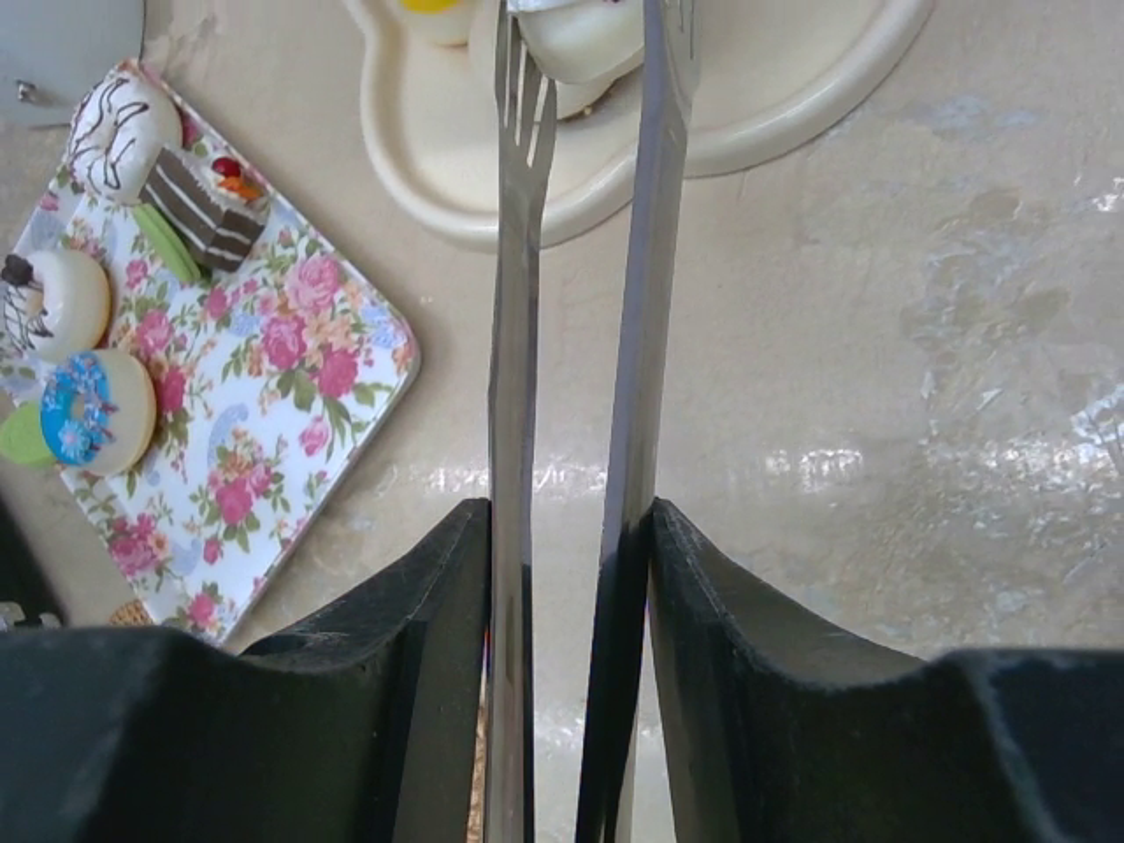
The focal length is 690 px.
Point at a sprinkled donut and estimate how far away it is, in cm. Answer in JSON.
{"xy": [99, 396], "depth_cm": 35.5}
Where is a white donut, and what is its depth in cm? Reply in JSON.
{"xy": [127, 118], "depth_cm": 36.4}
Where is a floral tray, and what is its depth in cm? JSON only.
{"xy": [278, 360], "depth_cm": 34.9}
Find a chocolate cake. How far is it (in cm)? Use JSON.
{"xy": [216, 223], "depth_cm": 33.9}
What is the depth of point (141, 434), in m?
0.368
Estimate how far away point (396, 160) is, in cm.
31.2
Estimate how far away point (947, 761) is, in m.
0.036
